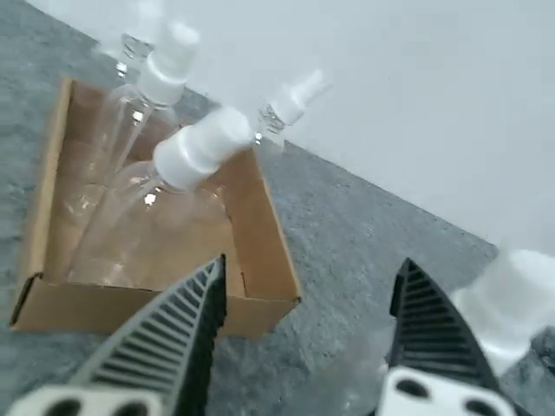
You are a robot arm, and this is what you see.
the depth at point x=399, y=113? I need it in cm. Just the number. 52.1
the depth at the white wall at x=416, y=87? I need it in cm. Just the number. 49.5
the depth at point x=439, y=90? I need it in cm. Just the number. 49.9
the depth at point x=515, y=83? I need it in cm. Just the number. 48.8
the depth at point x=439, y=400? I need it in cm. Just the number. 6.7
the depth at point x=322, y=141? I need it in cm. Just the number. 55.6
